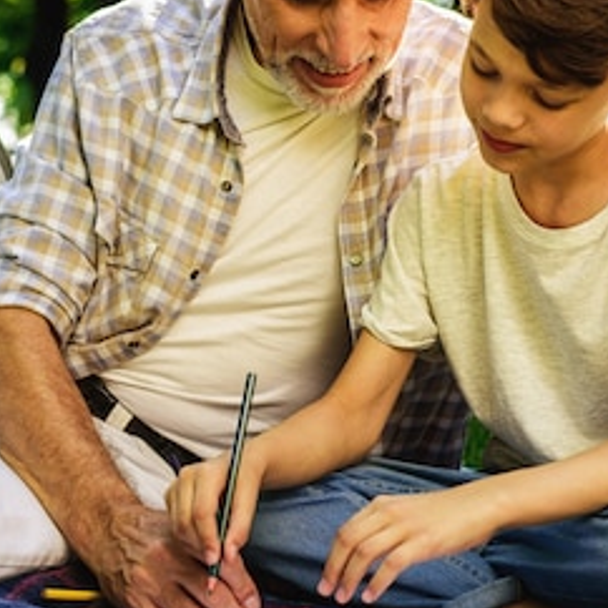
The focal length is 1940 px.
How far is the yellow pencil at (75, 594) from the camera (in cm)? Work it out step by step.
Edge pixels: (41, 594), (100, 597)
True size parallel to the image plane ~ 8.6 cm
Size in the image = sqrt((100 - 41)**2 + (597 - 594)**2) = 59 px
Depth = focal length * true size / size in the image = 1940 * 8.6 / 59 = 282.8 cm
